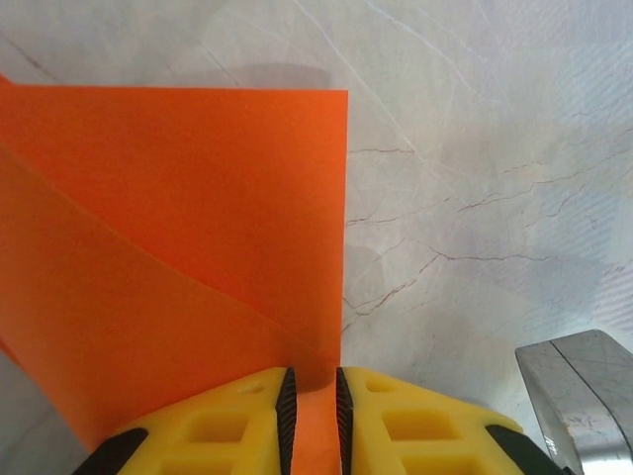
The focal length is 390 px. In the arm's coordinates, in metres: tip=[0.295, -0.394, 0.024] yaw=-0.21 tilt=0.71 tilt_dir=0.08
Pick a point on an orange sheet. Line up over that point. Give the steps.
Orange sheet: pixel (172, 217)
Spot straight below the gripper: (305, 379)
Offset right in the picture ≈ -0.028 m
Offset up in the picture ≈ 0.044 m
Picture right, in the arm's axes = (cos(yaw), sin(yaw)) = (cos(-0.21), sin(-0.21)) = (0.978, -0.208)
Picture up, in the arm's axes = (-sin(yaw), cos(yaw)) = (0.208, 0.978)
Move = offset right * picture right + offset up * picture up = -0.028 * (0.978, -0.208) + 0.044 * (0.208, 0.978) = (-0.018, 0.049) m
Target = tip + move = (0.295, -0.394) + (-0.018, 0.049) = (0.277, -0.345) m
Length of the move = sqrt((-0.018)^2 + 0.049^2) = 0.052 m
Lined up already (within 0.02 m)? 0.052 >= 0.02, so no
